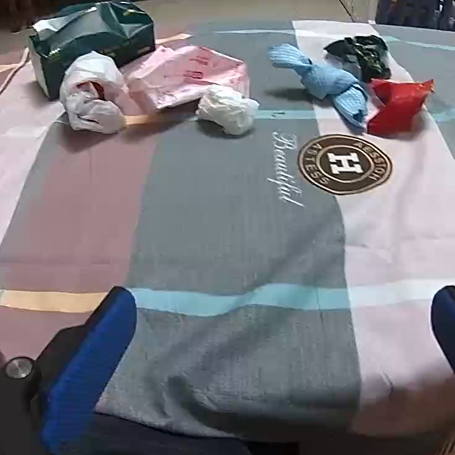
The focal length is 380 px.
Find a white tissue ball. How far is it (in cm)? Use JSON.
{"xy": [227, 110], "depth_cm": 33.9}
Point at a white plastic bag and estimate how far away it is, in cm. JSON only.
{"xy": [89, 95], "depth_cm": 32.8}
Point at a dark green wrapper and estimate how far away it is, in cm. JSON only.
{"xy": [358, 52], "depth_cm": 40.1}
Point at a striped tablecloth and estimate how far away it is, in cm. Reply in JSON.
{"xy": [234, 221], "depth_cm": 27.7}
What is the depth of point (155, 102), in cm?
34.0
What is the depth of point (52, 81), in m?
0.380
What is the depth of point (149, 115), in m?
0.371
